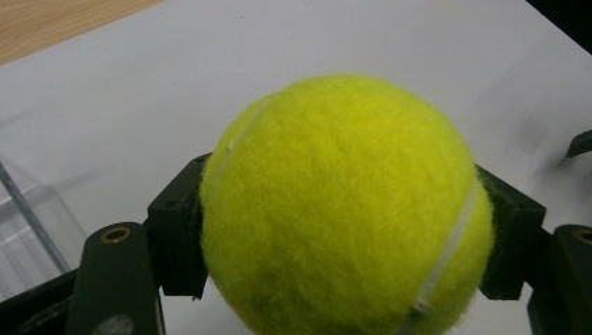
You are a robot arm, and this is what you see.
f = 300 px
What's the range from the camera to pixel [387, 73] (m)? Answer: 0.314 m.
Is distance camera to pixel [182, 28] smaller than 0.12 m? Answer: No.
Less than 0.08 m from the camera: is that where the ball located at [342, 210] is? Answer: Yes.
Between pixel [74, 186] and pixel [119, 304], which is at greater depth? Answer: Pixel [74, 186].
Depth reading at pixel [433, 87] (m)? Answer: 0.322 m.
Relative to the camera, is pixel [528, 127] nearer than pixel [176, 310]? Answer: No.
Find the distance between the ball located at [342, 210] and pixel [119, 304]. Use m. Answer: 0.041 m.
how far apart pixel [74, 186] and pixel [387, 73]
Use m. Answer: 0.293 m.
